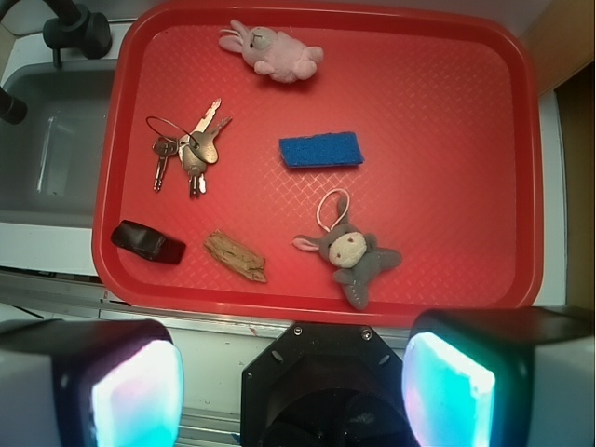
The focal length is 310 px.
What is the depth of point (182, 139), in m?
0.292
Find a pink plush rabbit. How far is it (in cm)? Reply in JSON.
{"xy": [272, 50], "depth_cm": 26.9}
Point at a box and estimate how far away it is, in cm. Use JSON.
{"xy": [147, 242], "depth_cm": 24.1}
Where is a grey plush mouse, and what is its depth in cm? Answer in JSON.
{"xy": [351, 255], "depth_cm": 24.1}
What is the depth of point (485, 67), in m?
0.289
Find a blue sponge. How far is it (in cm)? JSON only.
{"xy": [321, 150], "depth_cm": 27.0}
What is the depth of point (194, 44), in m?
0.305
